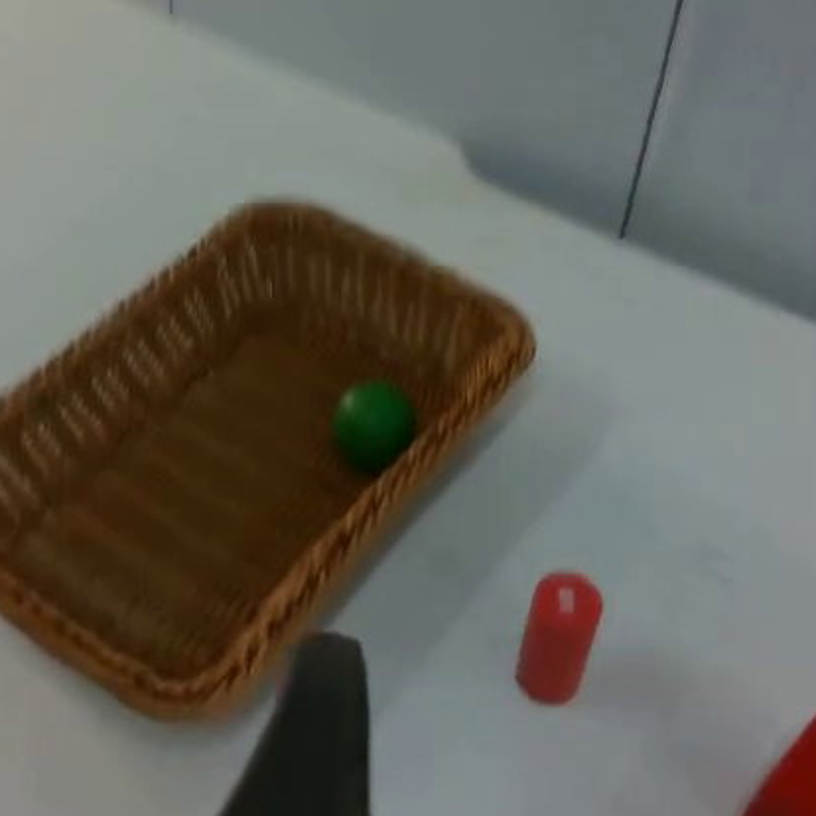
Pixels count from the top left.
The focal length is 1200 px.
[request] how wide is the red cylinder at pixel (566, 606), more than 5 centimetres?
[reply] No
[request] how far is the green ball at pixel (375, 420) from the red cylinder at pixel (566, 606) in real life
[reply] 14.0 centimetres
